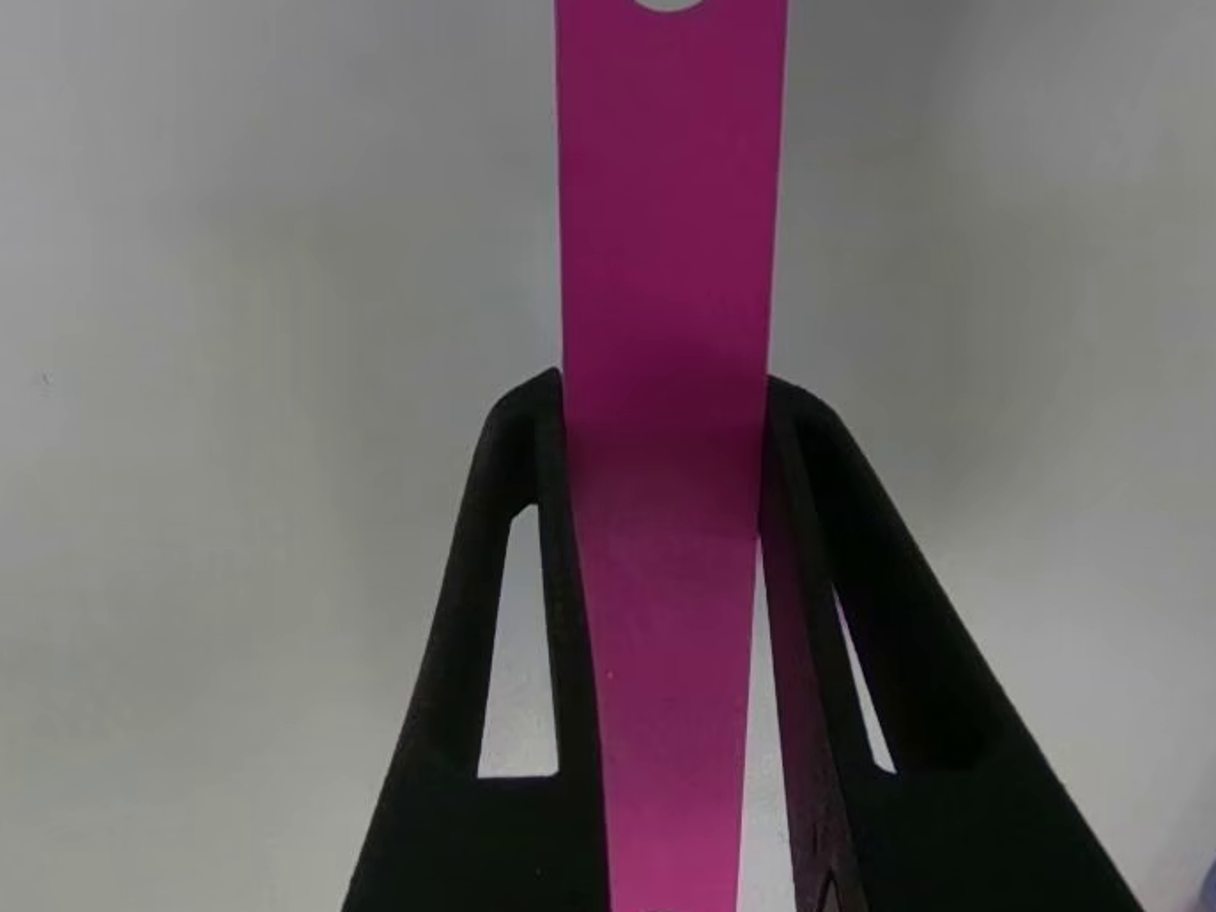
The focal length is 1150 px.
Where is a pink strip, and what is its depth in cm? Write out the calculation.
Location: (671, 363)
Edge pixels: (563, 402), (767, 402)
Span in the image = 767 − 563 = 204 px
Real span ≈ 2.0 cm
Distance from the camera = focal length × real span ÷ span in the image = 1150 × 2.0 ÷ 204 = 11.3 cm
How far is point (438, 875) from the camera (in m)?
0.07
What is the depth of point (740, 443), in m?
0.12
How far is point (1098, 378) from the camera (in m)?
0.15
